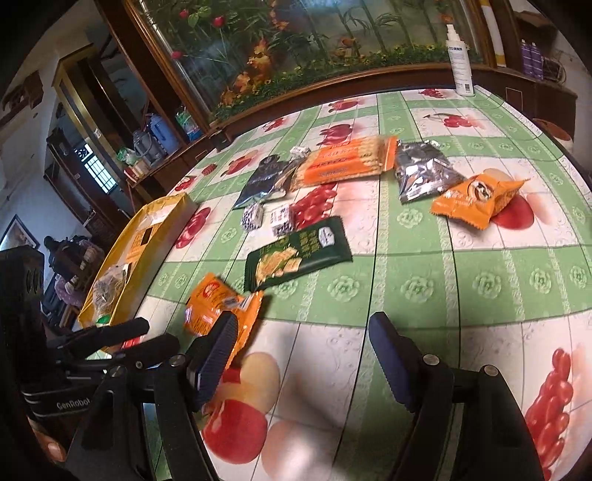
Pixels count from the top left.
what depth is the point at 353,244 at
7.1 in.
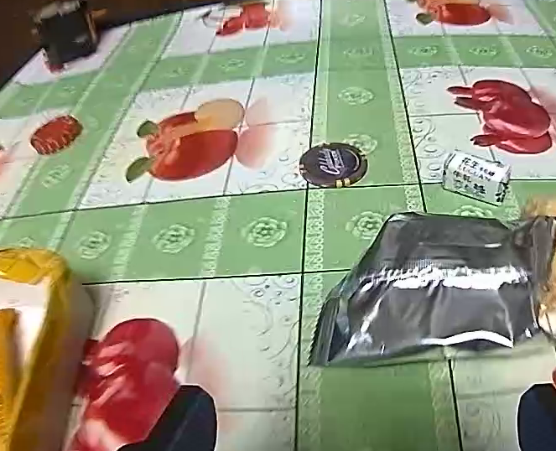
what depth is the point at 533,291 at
6.9 in.
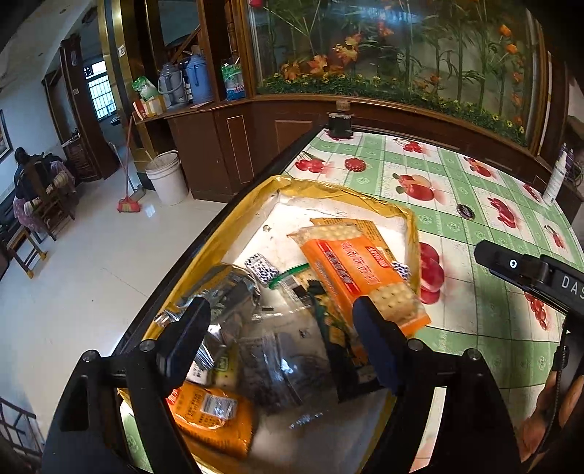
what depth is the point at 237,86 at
43.8 in.
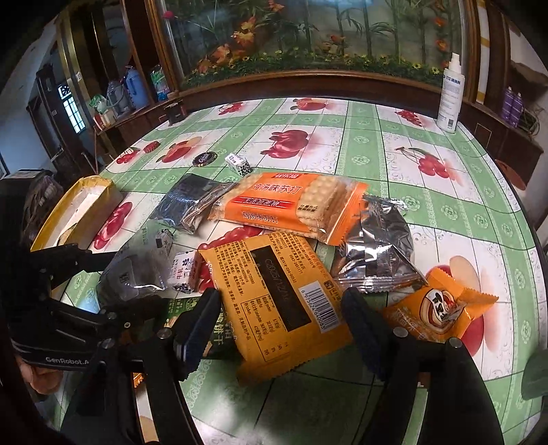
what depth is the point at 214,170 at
10.2 in.
